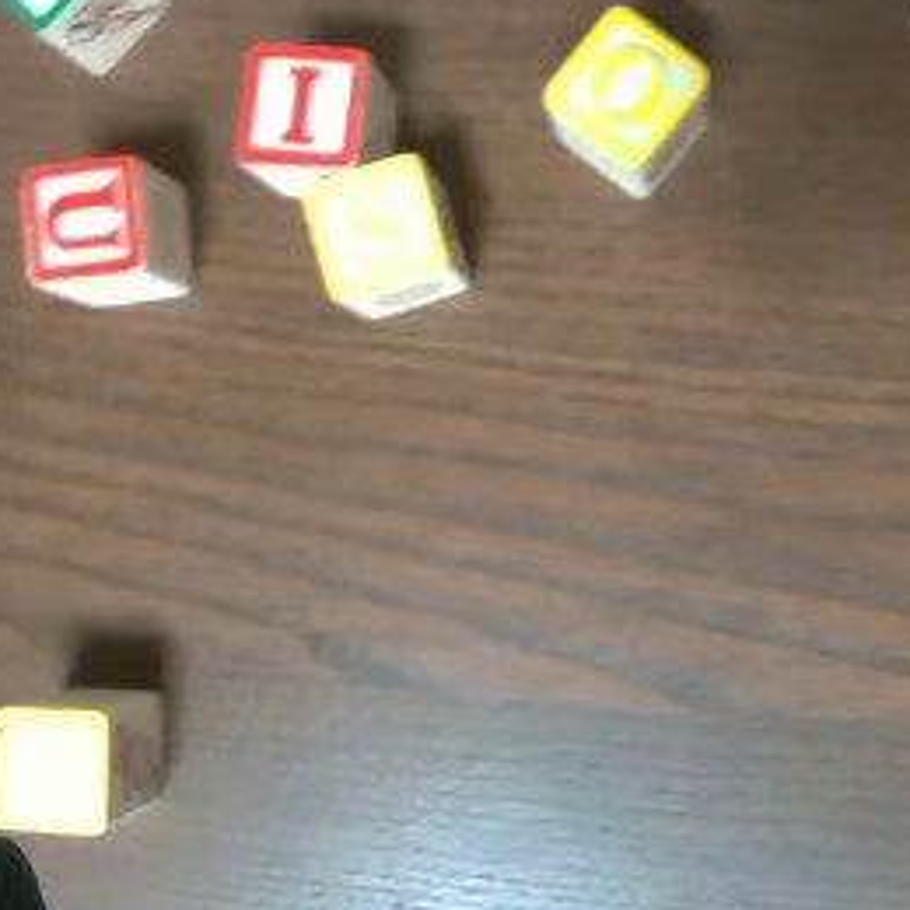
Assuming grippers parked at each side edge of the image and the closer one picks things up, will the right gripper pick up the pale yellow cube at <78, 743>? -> No
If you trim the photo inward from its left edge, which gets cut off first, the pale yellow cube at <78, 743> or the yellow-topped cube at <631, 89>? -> The pale yellow cube
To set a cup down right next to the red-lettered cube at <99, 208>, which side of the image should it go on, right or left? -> Left
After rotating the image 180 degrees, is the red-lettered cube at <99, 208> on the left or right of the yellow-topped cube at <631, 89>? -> Right
